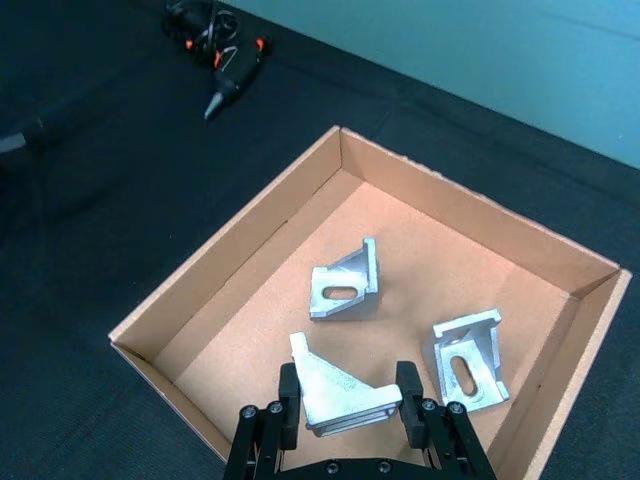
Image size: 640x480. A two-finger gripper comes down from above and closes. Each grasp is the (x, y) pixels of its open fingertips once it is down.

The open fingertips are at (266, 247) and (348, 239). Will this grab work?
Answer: No

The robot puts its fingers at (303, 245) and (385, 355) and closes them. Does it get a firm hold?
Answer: Yes

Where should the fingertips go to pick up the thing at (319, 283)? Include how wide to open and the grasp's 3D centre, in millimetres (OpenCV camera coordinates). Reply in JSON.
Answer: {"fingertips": [[330, 249], [385, 329]], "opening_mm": 63, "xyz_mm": [23, 28, 242]}

